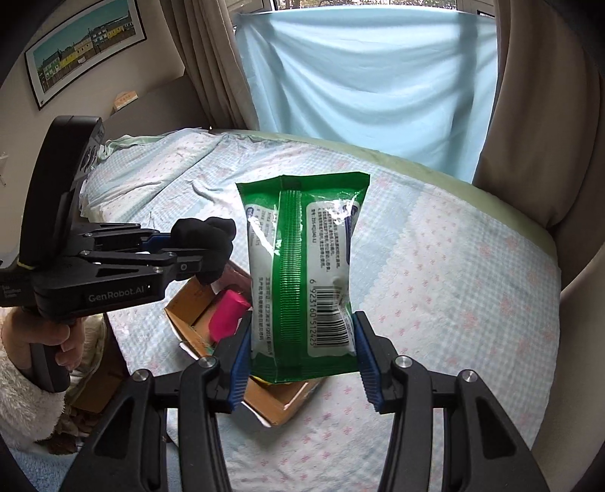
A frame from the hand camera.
Question: Does the spot at pixel (306, 362) or the spot at pixel (340, 69) sit farther from the camera?
Answer: Probably the spot at pixel (340, 69).

Question: The spot at pixel (436, 404) and the spot at pixel (283, 251): which of them is farther from the lens?
Answer: That's the spot at pixel (283, 251).

Question: Give the 3D distance separating the spot at pixel (475, 207) and the spot at pixel (383, 100).
Answer: I get 23.4 inches.

Question: More than 10 inches between the camera and the spot at pixel (383, 100)? Reply YES or NO.
Answer: YES.

Question: Relative to the camera, is the spot at pixel (475, 207) nearer than the spot at pixel (275, 288)? Reply YES or NO.
Answer: NO.

